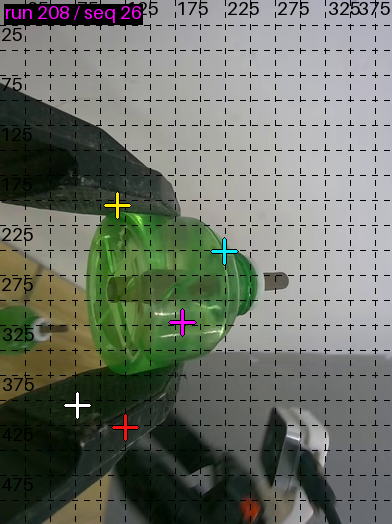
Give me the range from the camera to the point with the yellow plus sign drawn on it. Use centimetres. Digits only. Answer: 7.8
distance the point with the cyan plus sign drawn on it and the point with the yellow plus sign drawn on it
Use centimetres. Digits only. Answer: 3.4
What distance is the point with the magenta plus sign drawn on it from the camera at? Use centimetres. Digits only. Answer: 8.0
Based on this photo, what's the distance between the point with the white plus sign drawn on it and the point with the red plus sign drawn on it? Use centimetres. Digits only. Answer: 1.2
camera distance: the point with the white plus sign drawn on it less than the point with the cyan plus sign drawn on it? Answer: yes
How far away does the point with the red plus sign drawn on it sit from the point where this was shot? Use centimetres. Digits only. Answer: 6.4
